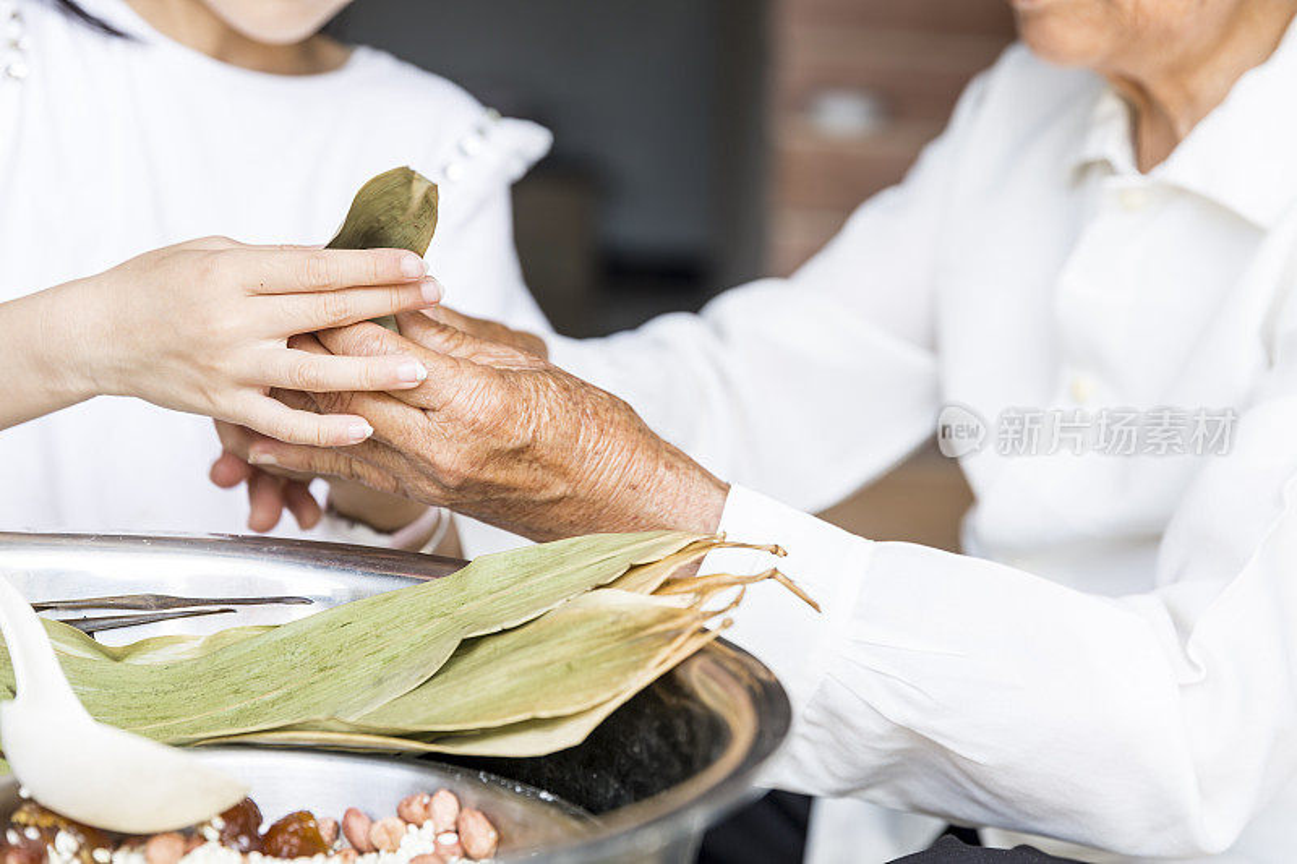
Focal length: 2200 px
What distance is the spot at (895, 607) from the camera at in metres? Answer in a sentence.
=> Its depth is about 1.115 metres.
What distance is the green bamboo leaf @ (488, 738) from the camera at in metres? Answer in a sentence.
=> Its depth is about 0.888 metres.
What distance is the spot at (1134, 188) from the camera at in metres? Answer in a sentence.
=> Its depth is about 1.459 metres.
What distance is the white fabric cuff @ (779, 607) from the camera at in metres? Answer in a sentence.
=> Its depth is about 1.113 metres.
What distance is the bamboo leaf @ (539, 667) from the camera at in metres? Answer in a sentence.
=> Its depth is about 0.889 metres.
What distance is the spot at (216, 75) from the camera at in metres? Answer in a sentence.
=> Its depth is about 1.583 metres.
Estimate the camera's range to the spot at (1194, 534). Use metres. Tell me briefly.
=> Somewhere near 1.232 metres.
